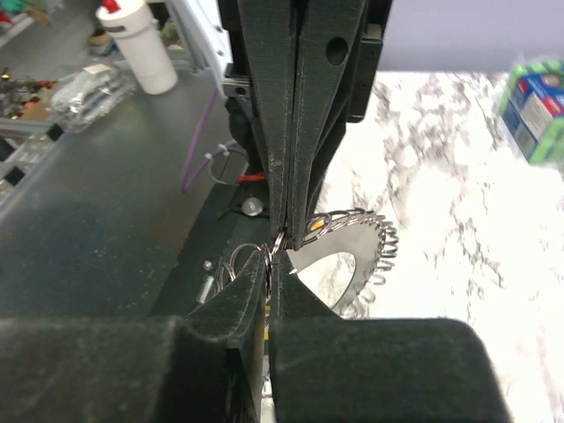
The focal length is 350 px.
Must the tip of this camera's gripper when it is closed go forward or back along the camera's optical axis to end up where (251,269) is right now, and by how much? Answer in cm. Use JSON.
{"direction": "back", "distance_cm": 3.1}

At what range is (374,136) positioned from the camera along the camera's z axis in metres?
0.54

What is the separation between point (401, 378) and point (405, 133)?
0.54 meters

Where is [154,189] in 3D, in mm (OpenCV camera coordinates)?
(-205, -39, 547)

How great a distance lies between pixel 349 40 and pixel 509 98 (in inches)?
18.44

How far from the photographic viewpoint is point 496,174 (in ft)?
1.49

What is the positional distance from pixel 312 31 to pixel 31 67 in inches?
98.28

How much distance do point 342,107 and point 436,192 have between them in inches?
14.07

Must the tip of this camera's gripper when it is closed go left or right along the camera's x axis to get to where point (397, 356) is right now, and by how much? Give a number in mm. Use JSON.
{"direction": "right", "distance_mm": 17}

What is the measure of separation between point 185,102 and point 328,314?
0.68m

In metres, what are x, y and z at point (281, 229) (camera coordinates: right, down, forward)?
(-0.001, 0.007, 0.147)

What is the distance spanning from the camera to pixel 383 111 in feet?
1.85

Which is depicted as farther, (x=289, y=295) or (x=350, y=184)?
(x=350, y=184)

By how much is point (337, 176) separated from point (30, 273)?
18.22 inches

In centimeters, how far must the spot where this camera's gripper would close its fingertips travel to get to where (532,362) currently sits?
31.9

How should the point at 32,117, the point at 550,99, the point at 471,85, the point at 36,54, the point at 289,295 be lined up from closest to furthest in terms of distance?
the point at 289,295, the point at 550,99, the point at 471,85, the point at 32,117, the point at 36,54

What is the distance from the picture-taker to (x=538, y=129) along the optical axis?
0.42 meters

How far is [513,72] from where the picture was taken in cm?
46.5

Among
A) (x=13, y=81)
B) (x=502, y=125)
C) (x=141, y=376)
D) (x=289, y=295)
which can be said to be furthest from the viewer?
(x=13, y=81)

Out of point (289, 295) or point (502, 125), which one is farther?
point (502, 125)

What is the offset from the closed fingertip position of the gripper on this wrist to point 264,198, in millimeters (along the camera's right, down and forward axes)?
(-21, -40, 340)

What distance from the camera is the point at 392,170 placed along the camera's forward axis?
0.49 meters

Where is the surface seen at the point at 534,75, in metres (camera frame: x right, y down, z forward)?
(0.325, -0.179, 0.444)

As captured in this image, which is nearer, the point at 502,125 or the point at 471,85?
the point at 502,125

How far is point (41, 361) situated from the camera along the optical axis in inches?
1.25

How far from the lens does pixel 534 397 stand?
12.05 inches

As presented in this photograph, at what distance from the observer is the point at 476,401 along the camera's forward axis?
2.9cm
